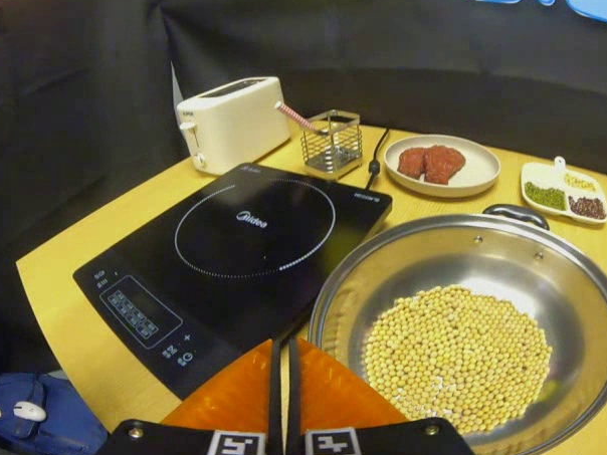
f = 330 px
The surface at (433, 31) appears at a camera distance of 49 cm.
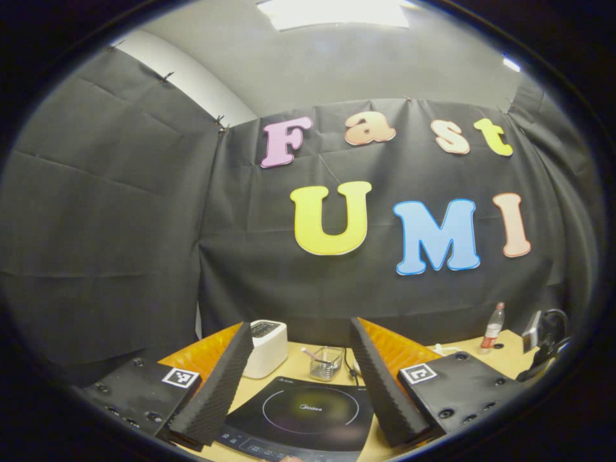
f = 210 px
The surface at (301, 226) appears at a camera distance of 88 cm.
